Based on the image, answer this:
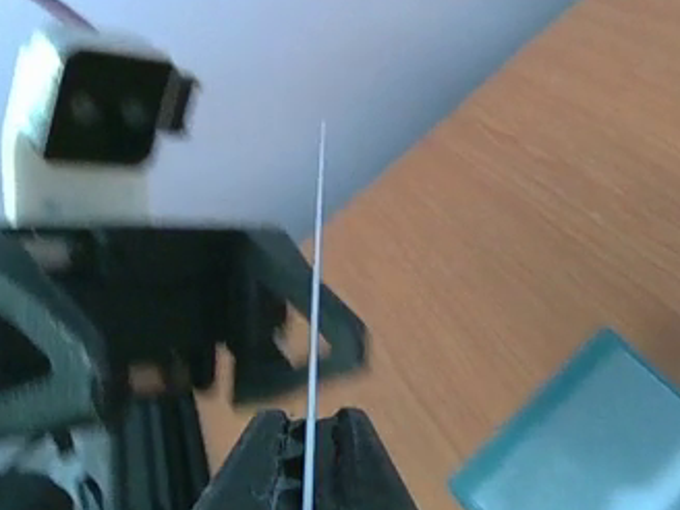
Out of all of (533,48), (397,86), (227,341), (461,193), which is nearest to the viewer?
(227,341)

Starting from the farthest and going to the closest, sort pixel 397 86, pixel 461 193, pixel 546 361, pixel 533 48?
1. pixel 397 86
2. pixel 533 48
3. pixel 461 193
4. pixel 546 361

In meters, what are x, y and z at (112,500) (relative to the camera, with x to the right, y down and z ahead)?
(-0.170, 0.182, 0.621)

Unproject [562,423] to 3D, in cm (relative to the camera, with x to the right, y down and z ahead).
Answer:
(9.7, 7.3, 37.0)

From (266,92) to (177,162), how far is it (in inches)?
3.97

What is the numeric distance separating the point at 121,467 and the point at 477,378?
1.025 feet

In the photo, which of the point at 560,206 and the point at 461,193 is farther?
the point at 461,193

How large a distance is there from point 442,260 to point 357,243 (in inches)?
3.92

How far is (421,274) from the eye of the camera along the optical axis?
571mm

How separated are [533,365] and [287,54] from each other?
365 millimetres

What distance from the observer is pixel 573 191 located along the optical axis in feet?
1.73

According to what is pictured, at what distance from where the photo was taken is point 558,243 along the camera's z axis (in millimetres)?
505

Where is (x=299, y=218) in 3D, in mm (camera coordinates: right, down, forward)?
(-39, -35, 768)

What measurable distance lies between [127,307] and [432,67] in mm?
518

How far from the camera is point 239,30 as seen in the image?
672 mm

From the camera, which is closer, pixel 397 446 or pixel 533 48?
pixel 397 446

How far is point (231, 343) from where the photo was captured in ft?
0.99

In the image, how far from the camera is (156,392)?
29.0 cm

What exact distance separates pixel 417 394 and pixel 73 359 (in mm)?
334

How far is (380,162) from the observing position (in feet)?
2.50

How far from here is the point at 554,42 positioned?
0.65 m

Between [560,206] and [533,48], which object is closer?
[560,206]

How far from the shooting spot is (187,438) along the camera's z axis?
618 millimetres
